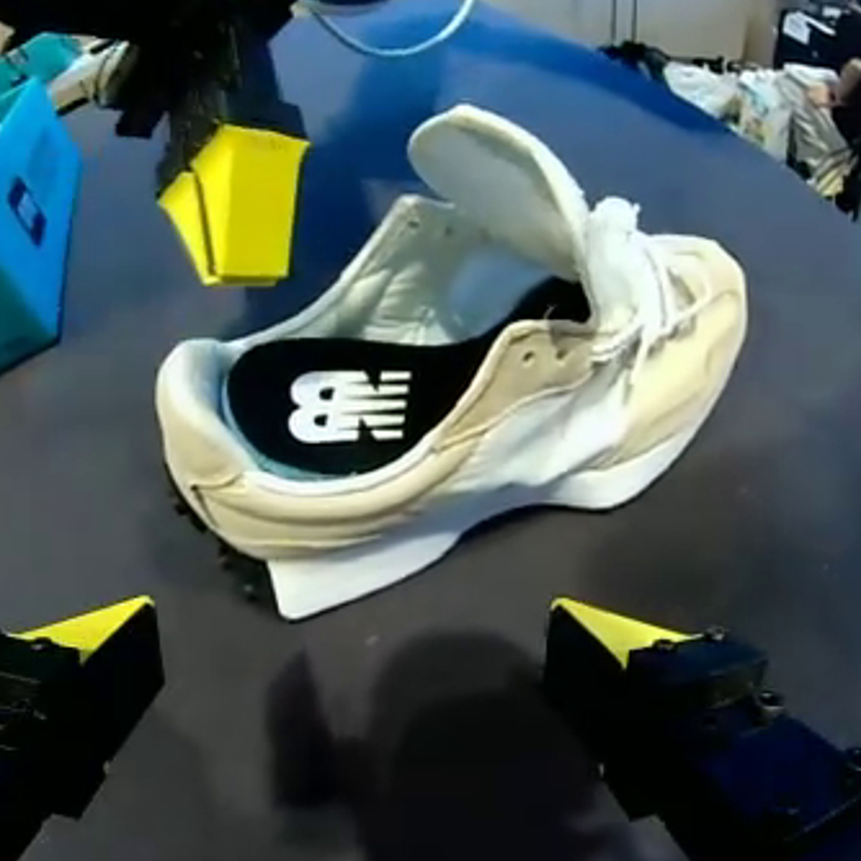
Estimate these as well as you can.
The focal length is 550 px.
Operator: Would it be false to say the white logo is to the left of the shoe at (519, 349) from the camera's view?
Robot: no
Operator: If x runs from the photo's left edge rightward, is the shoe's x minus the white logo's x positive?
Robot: yes
